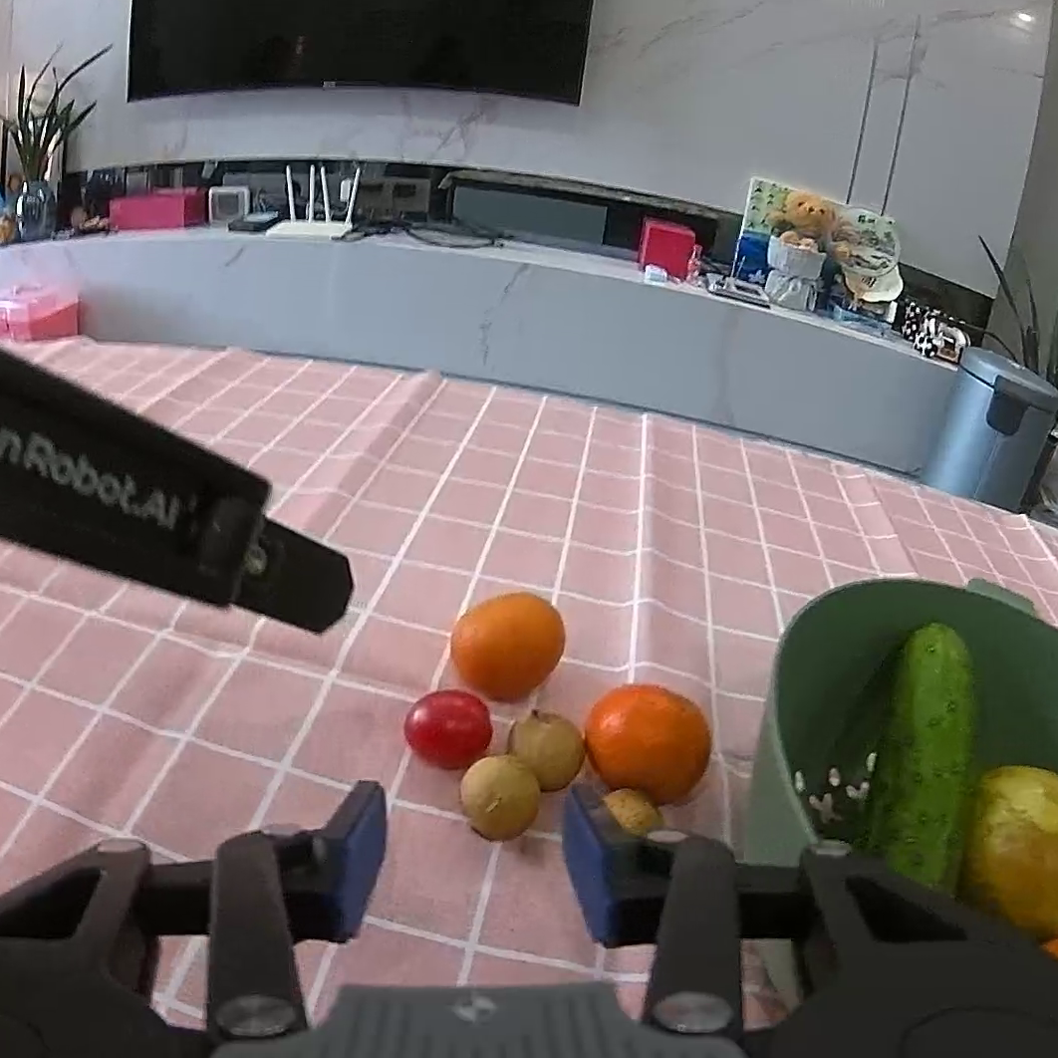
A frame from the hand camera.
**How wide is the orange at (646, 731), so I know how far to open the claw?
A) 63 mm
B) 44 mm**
B)

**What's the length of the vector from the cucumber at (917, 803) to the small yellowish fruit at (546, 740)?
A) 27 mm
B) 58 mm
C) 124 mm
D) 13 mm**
C)

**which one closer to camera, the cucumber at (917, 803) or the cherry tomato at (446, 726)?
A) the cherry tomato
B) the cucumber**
B)

